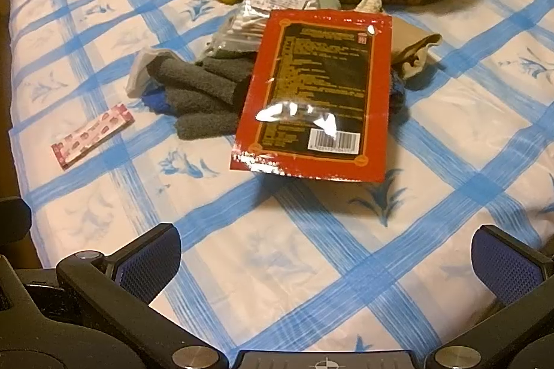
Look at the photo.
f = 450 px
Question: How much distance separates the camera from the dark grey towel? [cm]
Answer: That's 40.0 centimetres.

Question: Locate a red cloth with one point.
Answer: I can't find the red cloth in this picture.

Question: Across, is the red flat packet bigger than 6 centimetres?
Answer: Yes.

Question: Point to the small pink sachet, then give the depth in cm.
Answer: <90, 135>, 40.0 centimetres

